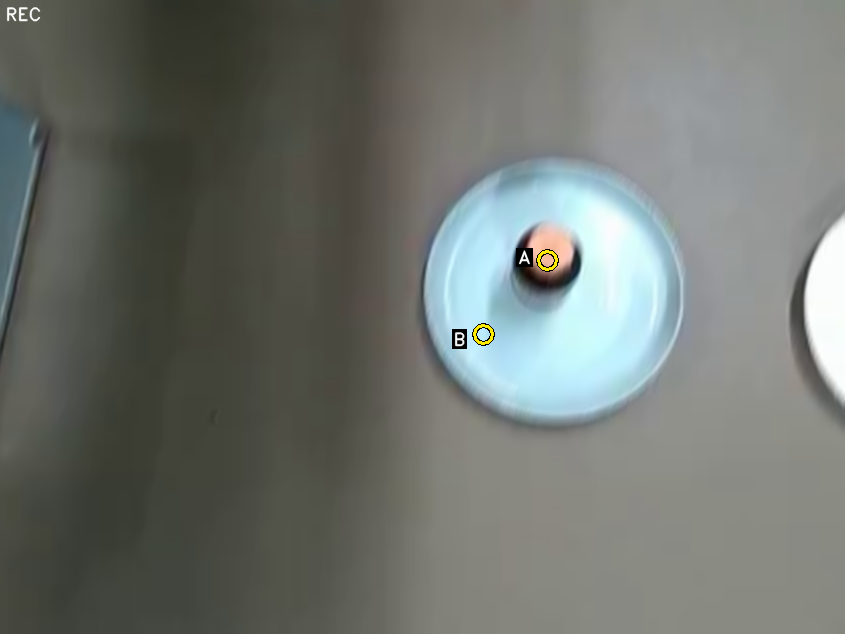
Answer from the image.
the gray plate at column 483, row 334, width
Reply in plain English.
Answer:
About 7.3 inches across.
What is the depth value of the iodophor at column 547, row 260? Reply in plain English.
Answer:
Close to 18.5 inches.
